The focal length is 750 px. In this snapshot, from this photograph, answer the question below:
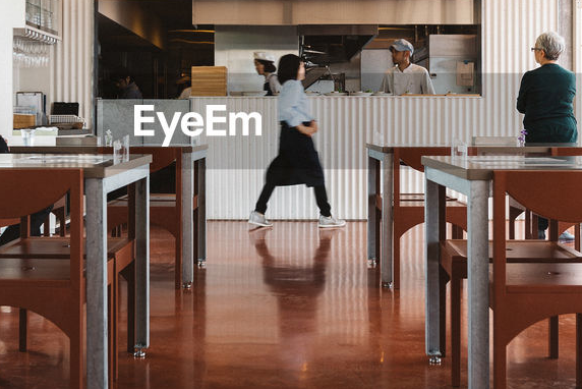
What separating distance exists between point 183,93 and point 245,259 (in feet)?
9.24

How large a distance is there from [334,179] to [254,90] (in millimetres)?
1235

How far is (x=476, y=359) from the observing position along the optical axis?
2.37 metres

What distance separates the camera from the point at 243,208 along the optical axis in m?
7.69

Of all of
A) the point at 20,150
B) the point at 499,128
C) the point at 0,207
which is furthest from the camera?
the point at 499,128

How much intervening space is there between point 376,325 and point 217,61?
4.60m

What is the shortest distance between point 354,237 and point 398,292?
2.05 m

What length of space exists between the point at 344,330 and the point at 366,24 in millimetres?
4673

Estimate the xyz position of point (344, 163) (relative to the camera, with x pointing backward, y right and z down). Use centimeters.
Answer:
(-759, 54, -32)

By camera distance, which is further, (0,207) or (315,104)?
(315,104)

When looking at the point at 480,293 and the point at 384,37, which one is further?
the point at 384,37

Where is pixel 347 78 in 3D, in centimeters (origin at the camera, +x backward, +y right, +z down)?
(-766, 58, -119)

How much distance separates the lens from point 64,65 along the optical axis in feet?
24.4

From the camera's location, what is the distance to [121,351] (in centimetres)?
330

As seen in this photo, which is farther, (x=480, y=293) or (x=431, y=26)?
(x=431, y=26)

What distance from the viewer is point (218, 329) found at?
3.60 meters

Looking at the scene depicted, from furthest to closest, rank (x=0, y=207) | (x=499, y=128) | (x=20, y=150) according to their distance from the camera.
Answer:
(x=499, y=128)
(x=20, y=150)
(x=0, y=207)

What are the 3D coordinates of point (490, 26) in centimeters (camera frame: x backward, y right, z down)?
(-738, 200, -168)

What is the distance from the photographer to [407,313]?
12.8ft

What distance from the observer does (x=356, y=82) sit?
25.1ft

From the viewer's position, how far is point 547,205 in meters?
2.17

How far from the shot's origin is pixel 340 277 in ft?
15.6

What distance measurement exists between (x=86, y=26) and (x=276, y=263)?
11.8 ft
